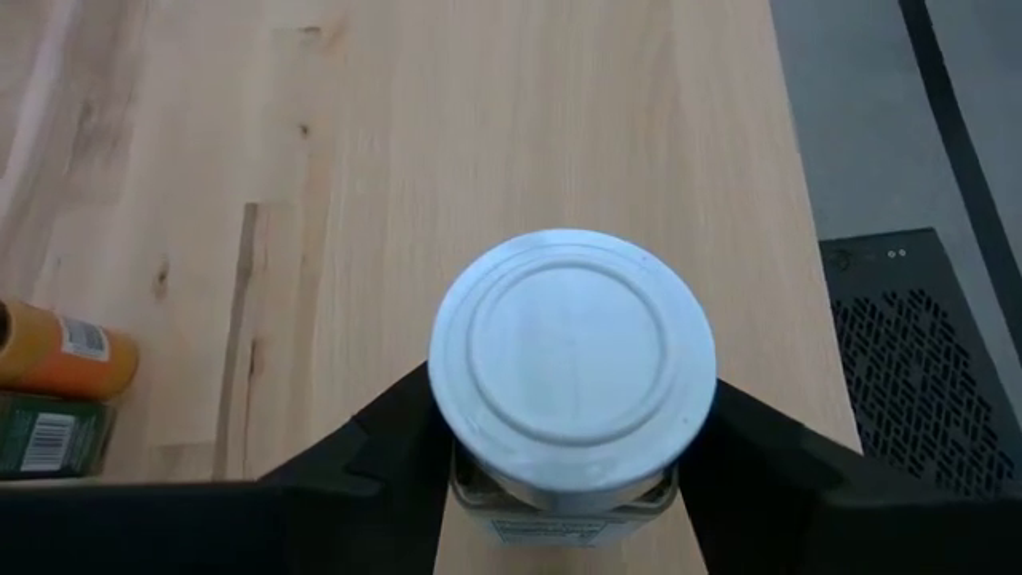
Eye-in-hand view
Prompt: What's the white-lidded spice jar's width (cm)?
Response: 4

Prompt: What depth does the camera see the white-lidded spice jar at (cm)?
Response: 8

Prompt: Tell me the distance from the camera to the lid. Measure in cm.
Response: 8

